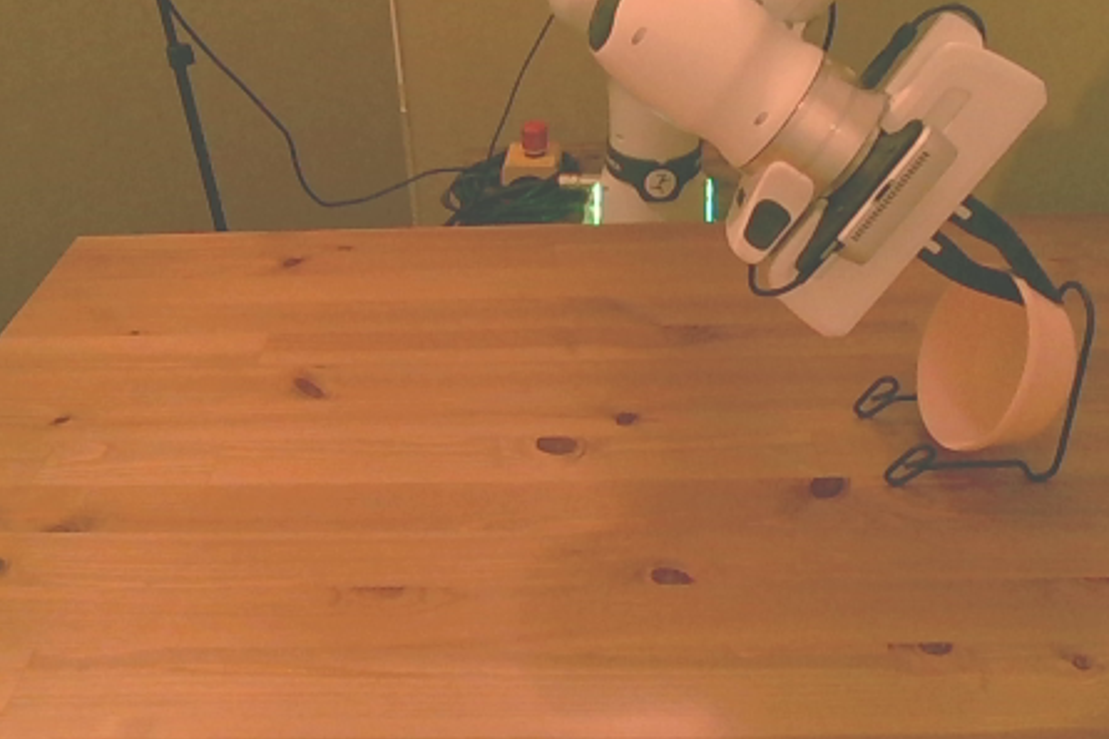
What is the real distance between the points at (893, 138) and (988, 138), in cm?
5.4
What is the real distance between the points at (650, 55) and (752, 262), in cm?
14.4
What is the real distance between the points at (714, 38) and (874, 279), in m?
0.19
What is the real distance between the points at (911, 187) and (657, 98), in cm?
16.5
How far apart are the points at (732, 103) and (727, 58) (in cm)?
2.6
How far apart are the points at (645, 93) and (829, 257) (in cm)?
15.9
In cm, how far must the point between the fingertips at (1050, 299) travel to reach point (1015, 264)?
4.0
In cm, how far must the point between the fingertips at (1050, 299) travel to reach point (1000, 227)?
6.5
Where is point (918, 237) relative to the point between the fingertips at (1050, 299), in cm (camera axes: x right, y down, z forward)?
-9.3, -3.9, -2.0
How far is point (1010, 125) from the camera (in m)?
0.58
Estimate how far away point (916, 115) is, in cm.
58.9
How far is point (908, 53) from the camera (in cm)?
59.2
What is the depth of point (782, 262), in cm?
62.1
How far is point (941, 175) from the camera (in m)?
0.60
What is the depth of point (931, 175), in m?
0.60
